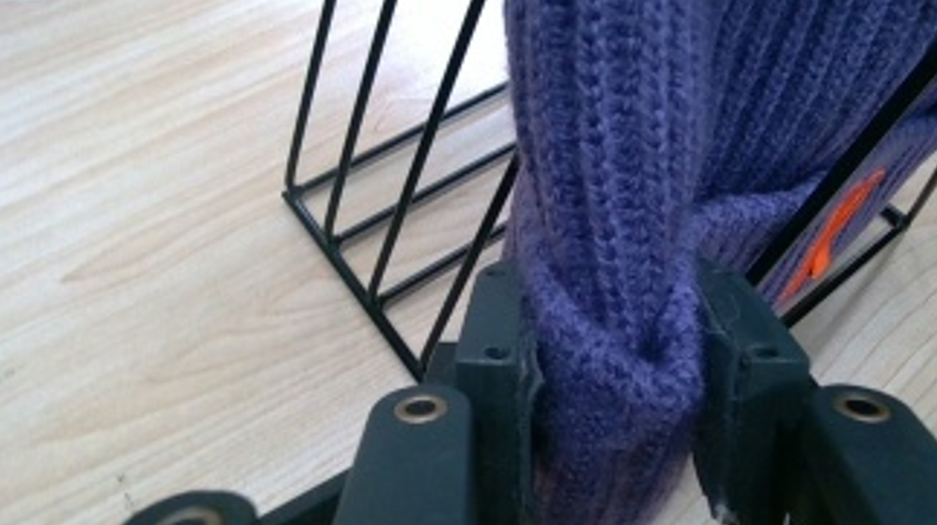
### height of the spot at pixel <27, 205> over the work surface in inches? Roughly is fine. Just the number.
0

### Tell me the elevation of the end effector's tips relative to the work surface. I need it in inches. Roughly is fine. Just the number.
4

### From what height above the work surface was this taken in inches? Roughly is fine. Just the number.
8

